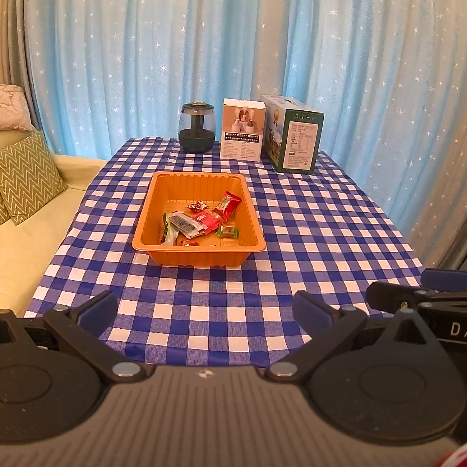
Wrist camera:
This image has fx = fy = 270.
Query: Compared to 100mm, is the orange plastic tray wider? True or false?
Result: True.
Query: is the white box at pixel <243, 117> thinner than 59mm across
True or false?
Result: False.
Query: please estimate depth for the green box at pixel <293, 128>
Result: 712mm.
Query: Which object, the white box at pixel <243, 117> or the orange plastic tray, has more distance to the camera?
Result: The white box.
